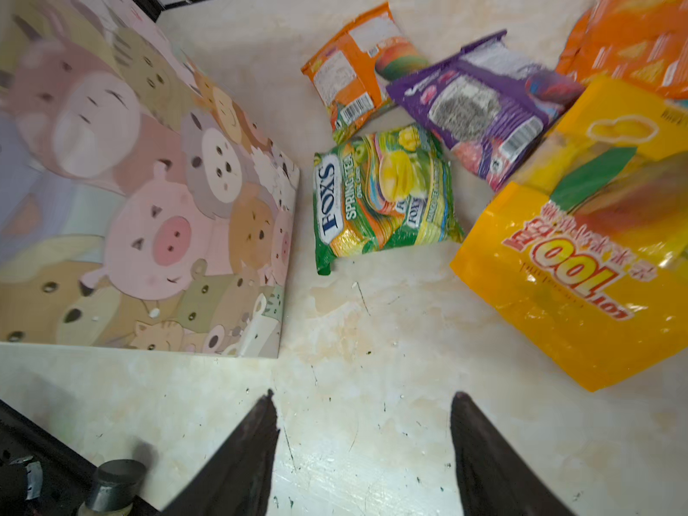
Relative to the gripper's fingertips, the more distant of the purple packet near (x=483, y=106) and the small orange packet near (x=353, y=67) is the small orange packet.
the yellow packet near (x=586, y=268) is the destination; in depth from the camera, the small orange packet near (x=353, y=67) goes closer
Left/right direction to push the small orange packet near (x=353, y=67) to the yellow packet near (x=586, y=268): right.
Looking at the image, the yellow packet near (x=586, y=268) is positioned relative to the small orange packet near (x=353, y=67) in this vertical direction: down.
